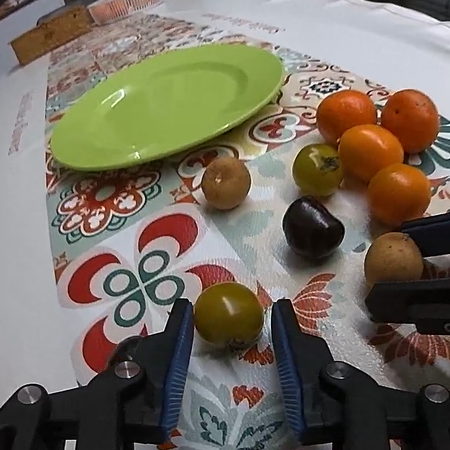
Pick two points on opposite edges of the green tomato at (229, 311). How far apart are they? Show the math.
Actual size ≈ 2.6 cm
Edges: (229, 281), (229, 348)
Size in the image = 348 - 281 = 67 px
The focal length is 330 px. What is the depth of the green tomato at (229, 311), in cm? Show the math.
Distance from the camera = focal length · actual size / size in the image = 330 · 2.6 / 67 = 12.8 cm
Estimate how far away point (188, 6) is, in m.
0.692
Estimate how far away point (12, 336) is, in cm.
15.5
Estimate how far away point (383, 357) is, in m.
0.114
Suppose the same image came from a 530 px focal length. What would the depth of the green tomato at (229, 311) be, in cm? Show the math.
Distance from the camera = focal length · actual size / size in the image = 530 · 2.6 / 67 = 20.6 cm
